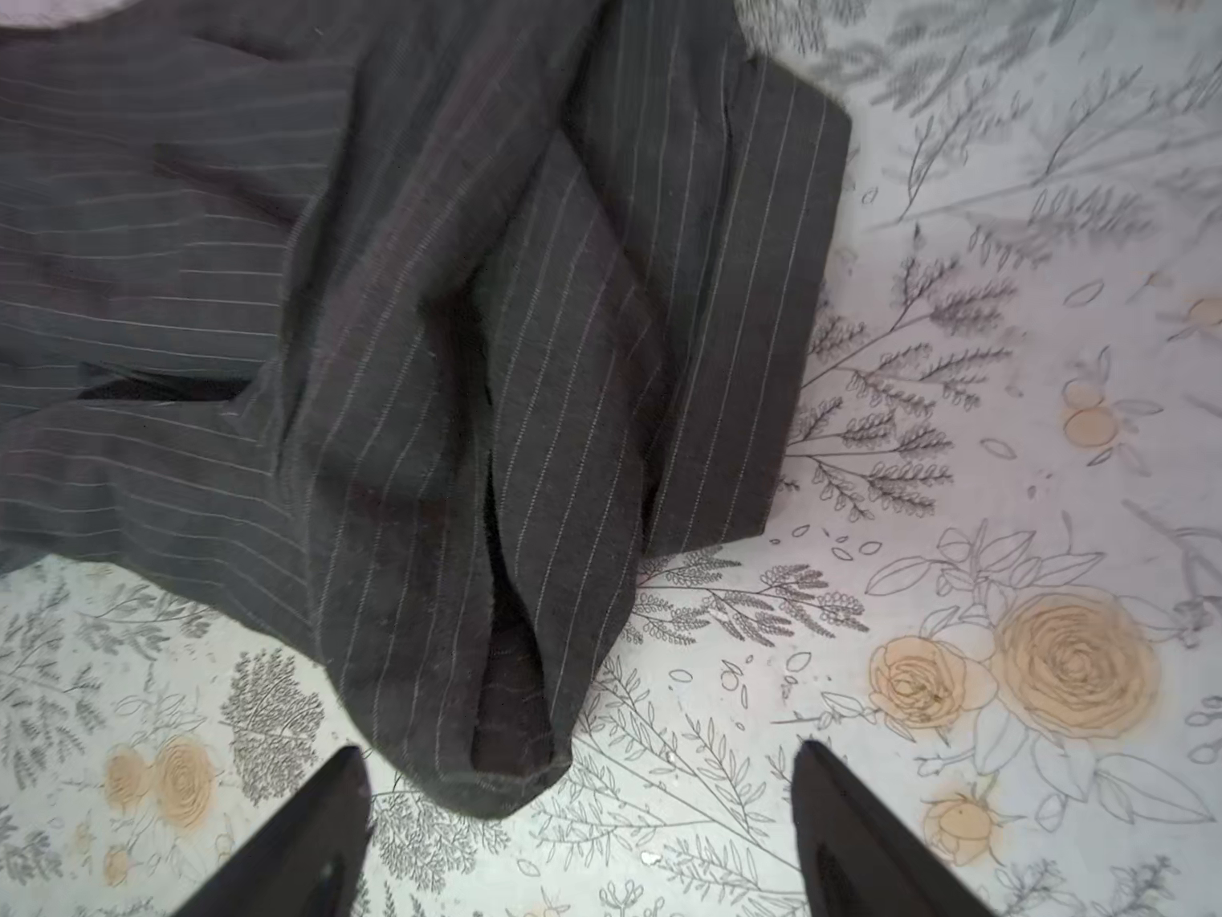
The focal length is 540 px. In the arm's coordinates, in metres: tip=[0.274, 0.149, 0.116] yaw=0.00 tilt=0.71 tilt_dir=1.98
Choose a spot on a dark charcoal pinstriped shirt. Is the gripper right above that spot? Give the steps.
Dark charcoal pinstriped shirt: at (352, 279)
Where the gripper would land: (673, 670)
Gap right in the picture: about -0.099 m
Gap up in the picture: about 0.128 m
Picture right, in the arm's axes = (cos(yaw), sin(yaw)) = (cos(0.00), sin(0.00)) = (1.000, 0.000)
Picture up, in the arm's axes = (-sin(yaw), cos(yaw)) = (0.000, 1.000)
Move = gap right * picture right + gap up * picture up = -0.099 * (1.000, 0.000) + 0.128 * (0.000, 1.000) = (-0.099, 0.128) m
Target = tip + move = (0.274, 0.149) + (-0.099, 0.128) = (0.175, 0.277) m
Length of the move = sqrt((-0.099)^2 + 0.128^2) = 0.162 m
Lined up (within 0.02 m)? 0.162 >= 0.02, so no
